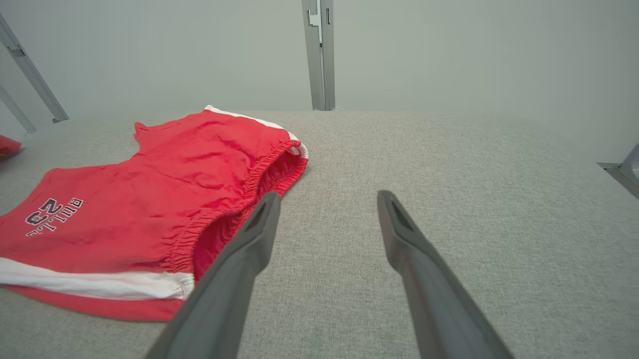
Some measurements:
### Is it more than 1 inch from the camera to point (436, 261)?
yes

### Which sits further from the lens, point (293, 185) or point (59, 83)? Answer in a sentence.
The farther one is point (59, 83).

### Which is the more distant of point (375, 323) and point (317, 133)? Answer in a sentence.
Point (317, 133) is the more distant one.

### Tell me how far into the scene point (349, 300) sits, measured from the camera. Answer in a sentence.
The camera is 6.6 inches from point (349, 300).

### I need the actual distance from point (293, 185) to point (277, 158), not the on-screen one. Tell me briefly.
About 1.2 inches, straight-line.

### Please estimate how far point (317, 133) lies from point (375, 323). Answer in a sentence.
My estimate is 9.5 inches.

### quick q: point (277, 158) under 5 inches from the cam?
no

